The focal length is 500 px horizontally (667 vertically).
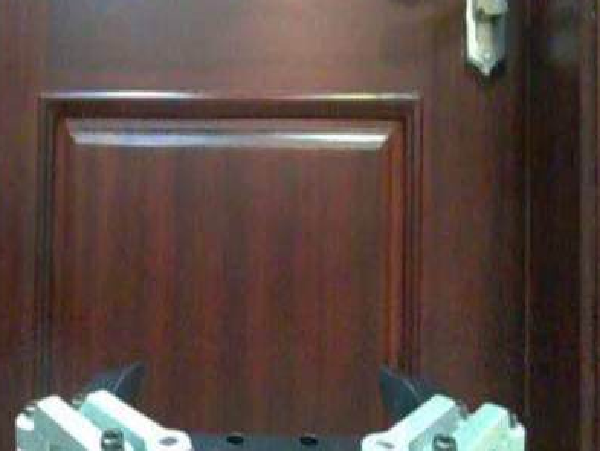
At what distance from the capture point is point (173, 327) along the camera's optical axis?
559mm

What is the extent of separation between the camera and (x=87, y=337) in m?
0.552

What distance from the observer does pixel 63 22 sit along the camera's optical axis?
1.818 ft

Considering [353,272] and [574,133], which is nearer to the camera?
[574,133]

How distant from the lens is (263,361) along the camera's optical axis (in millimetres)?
564

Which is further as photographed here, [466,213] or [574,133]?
[466,213]

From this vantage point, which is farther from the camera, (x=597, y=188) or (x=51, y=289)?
(x=51, y=289)

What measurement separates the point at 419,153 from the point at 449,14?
0.122 metres

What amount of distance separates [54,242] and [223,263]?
0.659 feet

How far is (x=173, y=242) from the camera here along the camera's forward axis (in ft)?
1.836

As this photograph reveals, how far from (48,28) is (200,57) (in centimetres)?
18.6

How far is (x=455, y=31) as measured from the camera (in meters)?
0.577

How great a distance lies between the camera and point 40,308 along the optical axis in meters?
0.548

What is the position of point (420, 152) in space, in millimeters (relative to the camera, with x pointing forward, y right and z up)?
(575, 133, 62)

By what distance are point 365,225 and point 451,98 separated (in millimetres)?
142

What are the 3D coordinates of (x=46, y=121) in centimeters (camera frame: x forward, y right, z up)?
(55.0, -29.8, 9.2)

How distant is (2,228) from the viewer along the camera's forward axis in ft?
1.789

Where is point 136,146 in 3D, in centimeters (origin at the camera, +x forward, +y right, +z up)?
(55.8, -19.0, 7.0)

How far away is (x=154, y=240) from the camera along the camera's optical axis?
0.559 meters

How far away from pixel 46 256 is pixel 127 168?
0.123 m

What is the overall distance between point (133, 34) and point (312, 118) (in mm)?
221
